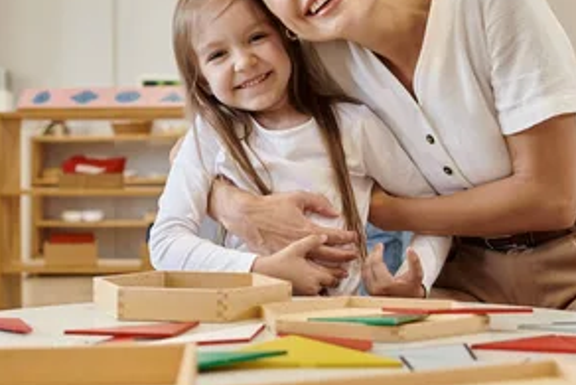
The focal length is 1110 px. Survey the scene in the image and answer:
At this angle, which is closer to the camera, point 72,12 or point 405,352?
point 405,352

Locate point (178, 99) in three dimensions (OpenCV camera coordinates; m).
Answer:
(-0.47, -0.40, 4.71)

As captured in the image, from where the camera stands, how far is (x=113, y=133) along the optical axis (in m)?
7.34

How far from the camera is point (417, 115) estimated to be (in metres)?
1.56

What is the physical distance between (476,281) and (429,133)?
263 millimetres

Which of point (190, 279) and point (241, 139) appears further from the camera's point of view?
point (241, 139)

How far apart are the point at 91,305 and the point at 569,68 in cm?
72

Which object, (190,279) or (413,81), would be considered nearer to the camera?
(190,279)

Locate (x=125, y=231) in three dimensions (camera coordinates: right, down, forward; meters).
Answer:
(-1.13, 0.27, 7.68)

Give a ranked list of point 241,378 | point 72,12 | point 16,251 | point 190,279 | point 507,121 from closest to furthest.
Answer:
point 241,378 → point 190,279 → point 507,121 → point 16,251 → point 72,12

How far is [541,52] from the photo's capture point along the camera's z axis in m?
1.50

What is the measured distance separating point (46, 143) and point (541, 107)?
257 inches

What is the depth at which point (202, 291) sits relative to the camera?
1127 millimetres

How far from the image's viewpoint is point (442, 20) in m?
1.54

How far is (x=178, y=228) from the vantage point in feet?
5.11

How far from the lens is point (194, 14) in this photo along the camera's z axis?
1.66 meters

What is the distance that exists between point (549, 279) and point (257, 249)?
43 centimetres

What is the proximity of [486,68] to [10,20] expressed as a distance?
6617 millimetres

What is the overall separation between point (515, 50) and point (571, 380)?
77 centimetres

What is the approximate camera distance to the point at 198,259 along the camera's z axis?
1479 mm

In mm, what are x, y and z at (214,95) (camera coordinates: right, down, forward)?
(-114, -149, 1701)

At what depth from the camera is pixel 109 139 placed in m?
7.28

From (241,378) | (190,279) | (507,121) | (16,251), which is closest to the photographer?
(241,378)
